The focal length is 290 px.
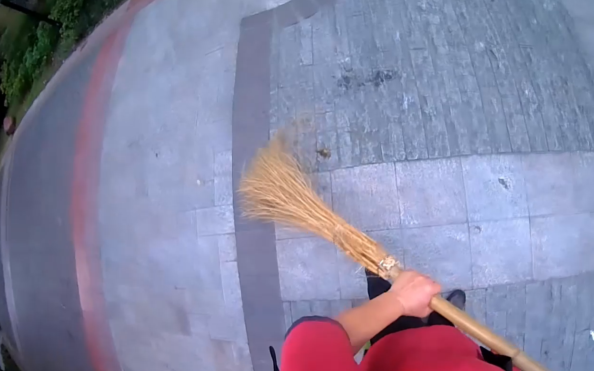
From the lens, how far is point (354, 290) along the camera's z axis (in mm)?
1240

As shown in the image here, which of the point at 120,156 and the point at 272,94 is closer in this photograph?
the point at 272,94

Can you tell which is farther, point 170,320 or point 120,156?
point 120,156

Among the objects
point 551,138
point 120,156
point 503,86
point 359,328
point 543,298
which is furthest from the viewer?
point 120,156

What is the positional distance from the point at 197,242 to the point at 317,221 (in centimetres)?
108.1

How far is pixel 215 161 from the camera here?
1.686 meters

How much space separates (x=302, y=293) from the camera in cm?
136.3

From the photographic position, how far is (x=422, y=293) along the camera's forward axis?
48.2 centimetres

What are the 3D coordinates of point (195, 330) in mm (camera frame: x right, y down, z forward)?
(-668, 870, 1599)

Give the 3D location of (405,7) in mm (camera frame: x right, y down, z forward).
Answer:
(565, -1064, 1393)

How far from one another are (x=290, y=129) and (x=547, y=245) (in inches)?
54.95

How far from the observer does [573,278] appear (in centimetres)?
85.8

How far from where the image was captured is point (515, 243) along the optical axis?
3.300 ft

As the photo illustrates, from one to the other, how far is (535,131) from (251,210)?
1.342 meters

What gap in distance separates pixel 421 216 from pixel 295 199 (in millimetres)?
620

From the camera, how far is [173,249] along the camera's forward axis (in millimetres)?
1712

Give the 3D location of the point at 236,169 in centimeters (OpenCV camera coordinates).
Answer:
(-34.0, -9.1, 161.8)

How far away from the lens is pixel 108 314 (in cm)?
213.0

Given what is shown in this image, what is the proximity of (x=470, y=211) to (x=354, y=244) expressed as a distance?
2.530 feet

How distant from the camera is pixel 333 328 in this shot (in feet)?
1.087

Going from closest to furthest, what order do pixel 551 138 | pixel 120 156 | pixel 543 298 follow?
1. pixel 543 298
2. pixel 551 138
3. pixel 120 156

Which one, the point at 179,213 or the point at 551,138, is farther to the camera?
the point at 179,213

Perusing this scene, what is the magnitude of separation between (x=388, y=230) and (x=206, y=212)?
102.2 centimetres
